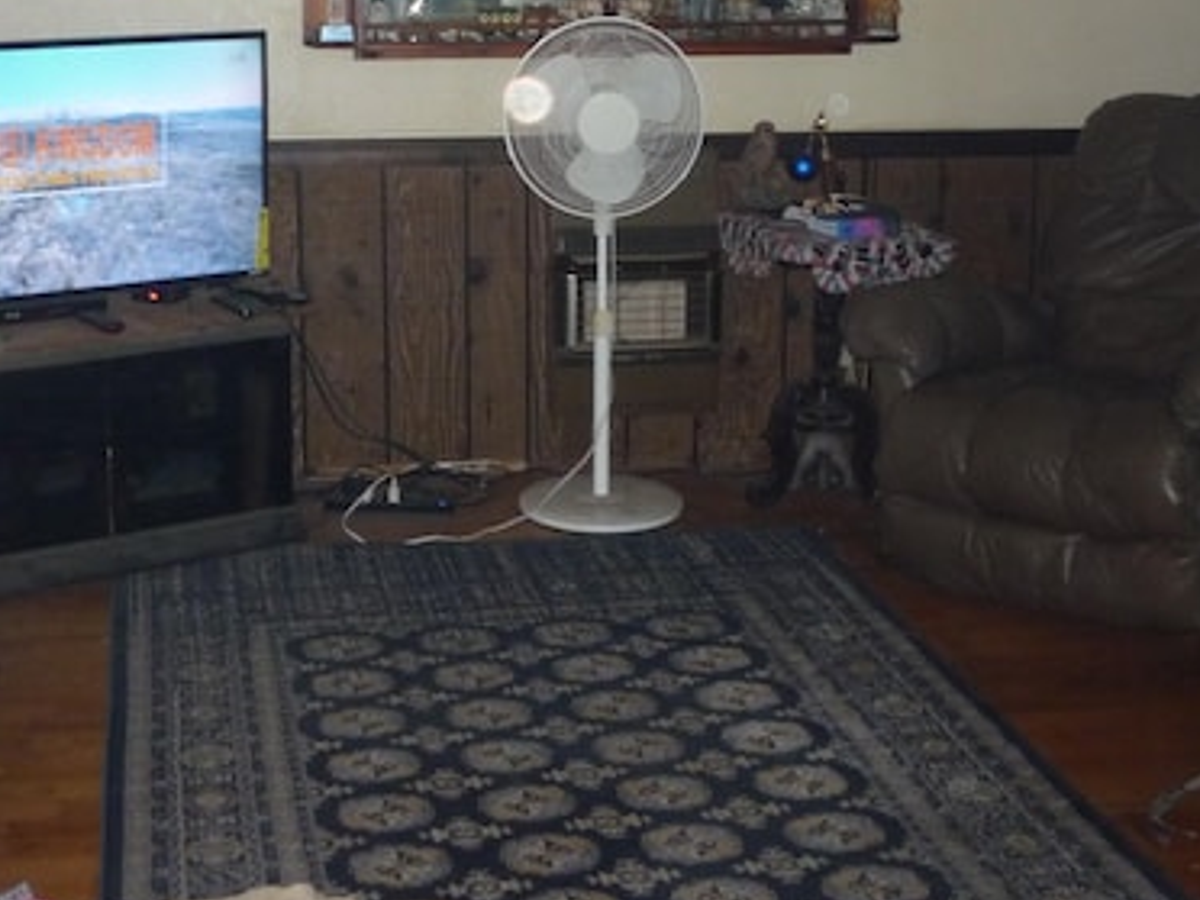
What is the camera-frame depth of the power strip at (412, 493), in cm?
489.5
